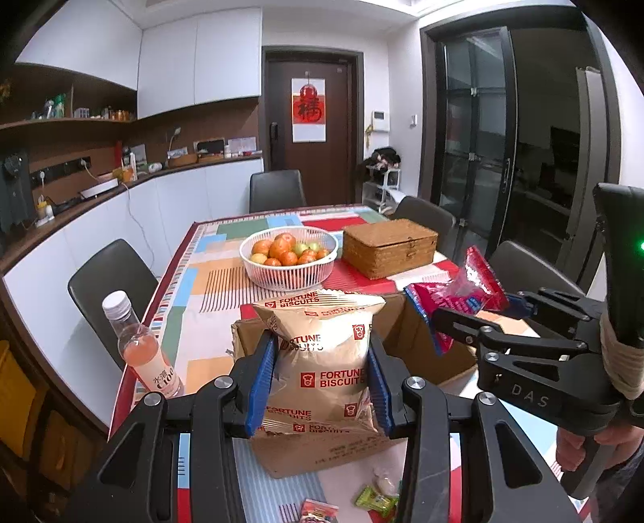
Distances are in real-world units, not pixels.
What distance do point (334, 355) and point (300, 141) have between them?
96.93 inches

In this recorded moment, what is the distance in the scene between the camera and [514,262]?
57.8cm

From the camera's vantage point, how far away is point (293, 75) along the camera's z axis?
1795 millimetres

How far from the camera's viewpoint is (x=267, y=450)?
0.16m

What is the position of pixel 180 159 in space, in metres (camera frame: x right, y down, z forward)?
(-1.114, -0.924, 1.614)

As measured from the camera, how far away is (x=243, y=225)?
102.0cm

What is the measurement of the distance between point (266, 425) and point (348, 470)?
0.22m

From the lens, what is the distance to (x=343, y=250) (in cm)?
70.6

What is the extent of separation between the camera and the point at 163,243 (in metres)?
1.68

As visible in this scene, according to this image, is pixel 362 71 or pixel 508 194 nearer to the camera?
pixel 508 194

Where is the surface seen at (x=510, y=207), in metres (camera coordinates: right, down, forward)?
(1.221, -0.423, 1.187)

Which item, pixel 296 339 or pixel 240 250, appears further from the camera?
pixel 240 250

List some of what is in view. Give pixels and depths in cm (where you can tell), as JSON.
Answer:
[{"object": "wicker box", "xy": [389, 246], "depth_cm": 59.6}, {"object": "pink drink bottle", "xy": [141, 350], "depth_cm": 25.5}, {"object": "open cardboard box", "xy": [427, 346]}]

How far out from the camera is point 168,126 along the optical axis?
1.56m

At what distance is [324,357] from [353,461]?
10.24 inches

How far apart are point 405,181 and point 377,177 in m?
0.27

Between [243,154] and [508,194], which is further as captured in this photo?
[243,154]

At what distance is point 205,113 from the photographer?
1.63 metres
